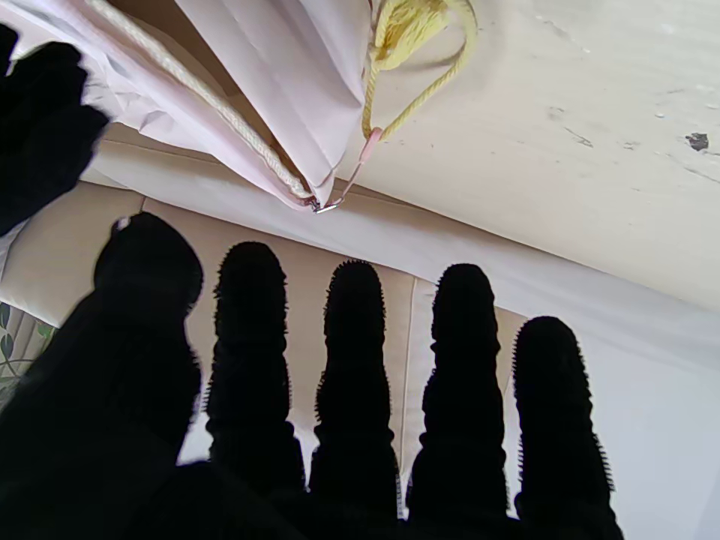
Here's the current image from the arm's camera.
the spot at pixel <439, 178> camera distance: 0.373 m
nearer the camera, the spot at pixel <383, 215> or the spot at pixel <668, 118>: the spot at pixel <668, 118>
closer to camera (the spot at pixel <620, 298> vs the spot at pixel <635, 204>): the spot at pixel <635, 204>
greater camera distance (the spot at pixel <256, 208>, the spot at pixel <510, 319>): the spot at pixel <256, 208>
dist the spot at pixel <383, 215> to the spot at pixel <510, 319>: 0.189 m
